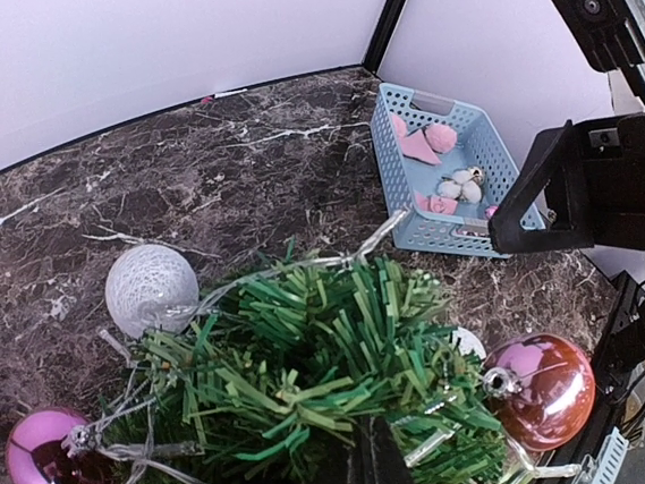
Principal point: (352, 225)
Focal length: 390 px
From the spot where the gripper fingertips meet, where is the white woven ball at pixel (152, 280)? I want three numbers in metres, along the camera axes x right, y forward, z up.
(-0.097, 0.073, 0.028)
